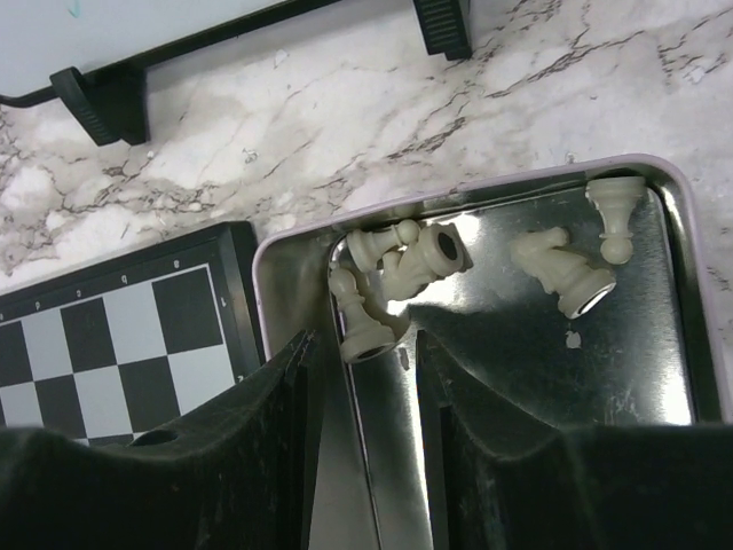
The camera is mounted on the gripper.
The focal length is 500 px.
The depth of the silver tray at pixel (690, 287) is 0.138 meters.
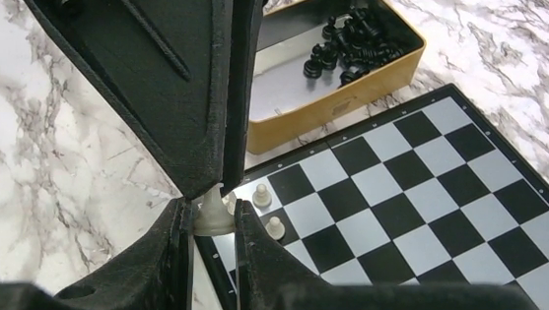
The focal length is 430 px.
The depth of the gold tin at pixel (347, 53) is 0.452 meters.
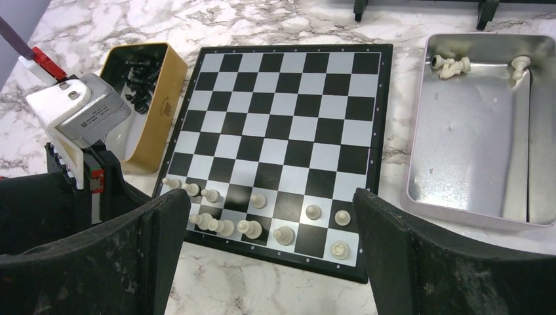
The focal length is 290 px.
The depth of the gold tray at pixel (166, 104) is 0.412 meters.
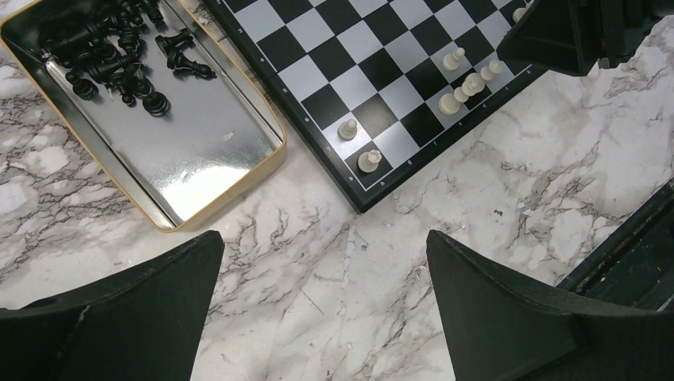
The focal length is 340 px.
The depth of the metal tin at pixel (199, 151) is 0.292 meters.
